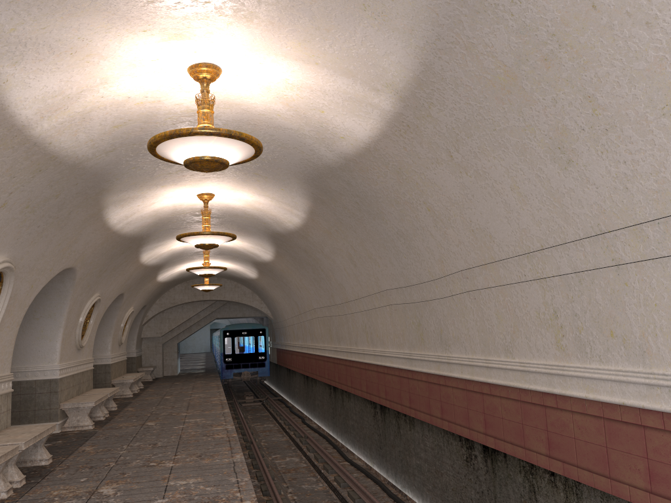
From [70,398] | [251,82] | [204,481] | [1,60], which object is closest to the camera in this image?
[1,60]

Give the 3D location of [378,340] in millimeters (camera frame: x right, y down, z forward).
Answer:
(739, 1540, 10003)

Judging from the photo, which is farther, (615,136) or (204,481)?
(204,481)

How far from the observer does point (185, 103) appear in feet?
19.7

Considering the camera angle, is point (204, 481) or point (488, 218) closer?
point (488, 218)

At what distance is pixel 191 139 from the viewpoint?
15.8 feet

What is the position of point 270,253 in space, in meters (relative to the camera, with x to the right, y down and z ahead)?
(-1.64, 0.06, 14.58)

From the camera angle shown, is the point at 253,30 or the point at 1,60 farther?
the point at 253,30

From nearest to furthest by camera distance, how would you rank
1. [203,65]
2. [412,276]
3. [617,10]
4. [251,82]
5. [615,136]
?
[617,10] < [615,136] < [203,65] < [251,82] < [412,276]

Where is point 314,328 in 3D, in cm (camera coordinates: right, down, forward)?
(-56, 208, 1567)

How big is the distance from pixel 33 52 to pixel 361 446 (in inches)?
380

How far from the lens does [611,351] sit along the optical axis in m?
4.24

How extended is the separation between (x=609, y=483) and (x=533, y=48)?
3.18 m

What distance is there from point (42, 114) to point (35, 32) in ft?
4.04

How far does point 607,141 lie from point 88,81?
4.10m

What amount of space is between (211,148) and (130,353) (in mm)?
19275

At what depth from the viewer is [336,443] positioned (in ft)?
44.7

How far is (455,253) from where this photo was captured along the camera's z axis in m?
6.28

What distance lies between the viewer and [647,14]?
2896mm

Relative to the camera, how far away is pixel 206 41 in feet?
15.7

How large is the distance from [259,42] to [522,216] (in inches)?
103

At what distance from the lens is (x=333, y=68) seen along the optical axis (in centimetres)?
498

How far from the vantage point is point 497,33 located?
3681 millimetres
